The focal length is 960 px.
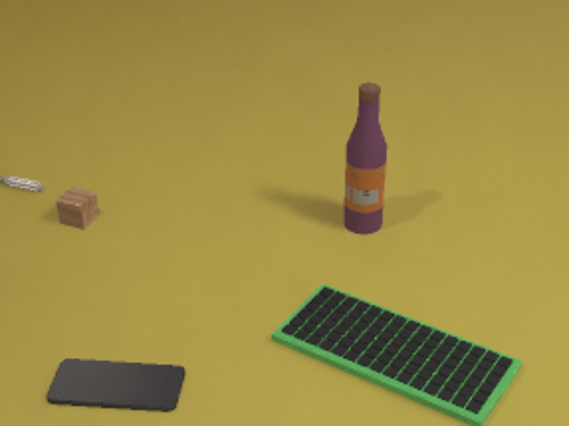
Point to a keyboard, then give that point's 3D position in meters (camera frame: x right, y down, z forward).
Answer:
[399, 353], at (0.148, 0.181, 1.215)

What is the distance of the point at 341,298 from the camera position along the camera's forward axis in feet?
4.298

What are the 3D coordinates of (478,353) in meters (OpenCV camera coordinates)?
(0.250, 0.181, 1.213)

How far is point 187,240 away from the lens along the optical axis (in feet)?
4.776

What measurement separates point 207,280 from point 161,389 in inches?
9.22

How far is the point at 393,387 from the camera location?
117.3 centimetres

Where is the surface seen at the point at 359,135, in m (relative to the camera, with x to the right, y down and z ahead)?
(0.109, -0.110, 1.386)

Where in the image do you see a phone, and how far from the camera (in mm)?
(117, 385), 1185 mm

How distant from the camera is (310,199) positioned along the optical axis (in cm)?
154.9

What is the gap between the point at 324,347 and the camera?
1226 millimetres

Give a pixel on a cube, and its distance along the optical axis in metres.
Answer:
[78,207], 1.459 metres

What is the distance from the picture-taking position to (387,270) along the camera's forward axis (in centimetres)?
139.0

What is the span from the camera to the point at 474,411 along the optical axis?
112.8cm

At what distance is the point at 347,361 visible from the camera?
3.962ft

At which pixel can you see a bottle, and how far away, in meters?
[365,167], 1.400 meters
